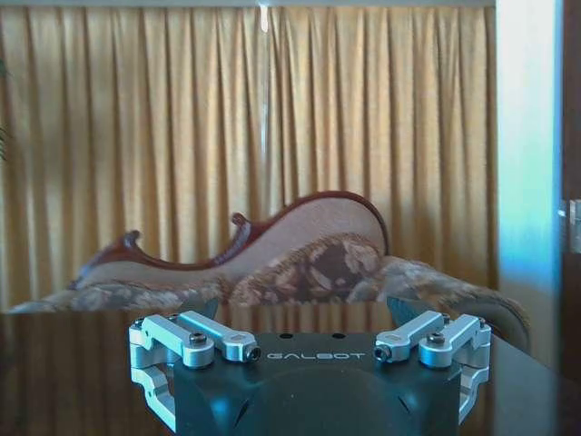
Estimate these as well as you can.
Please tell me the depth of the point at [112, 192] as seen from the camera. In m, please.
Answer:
I'd say 2.375 m.
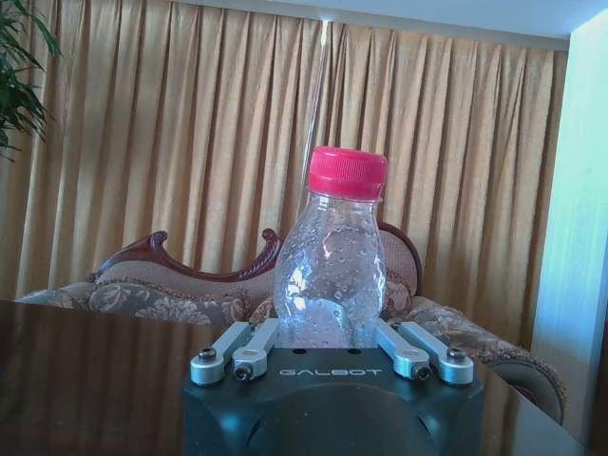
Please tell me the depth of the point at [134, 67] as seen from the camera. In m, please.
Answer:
I'd say 2.386 m.
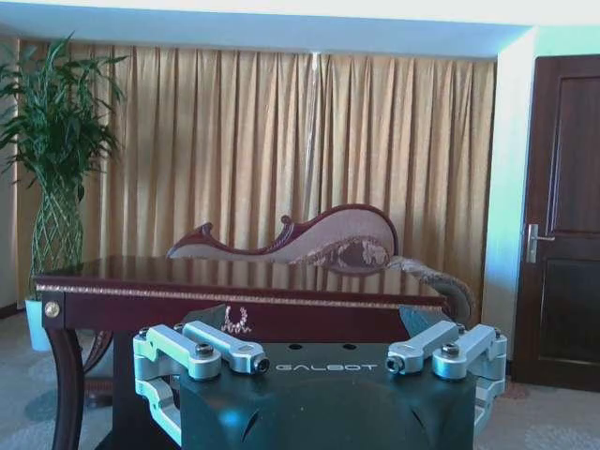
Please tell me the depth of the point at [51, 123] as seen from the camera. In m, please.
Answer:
I'd say 2.338 m.
